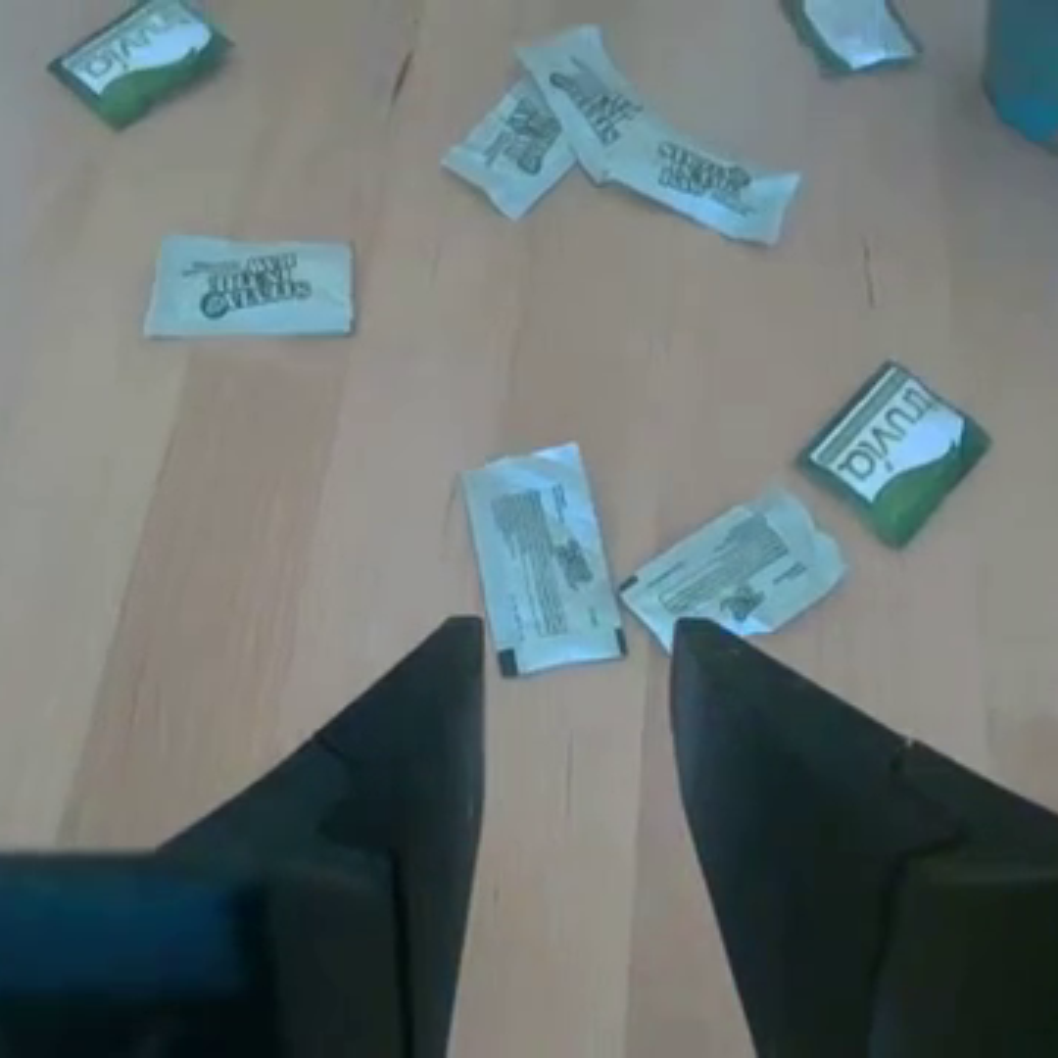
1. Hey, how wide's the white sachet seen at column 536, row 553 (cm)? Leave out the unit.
3.5
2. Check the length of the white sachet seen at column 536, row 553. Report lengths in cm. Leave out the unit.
6.1
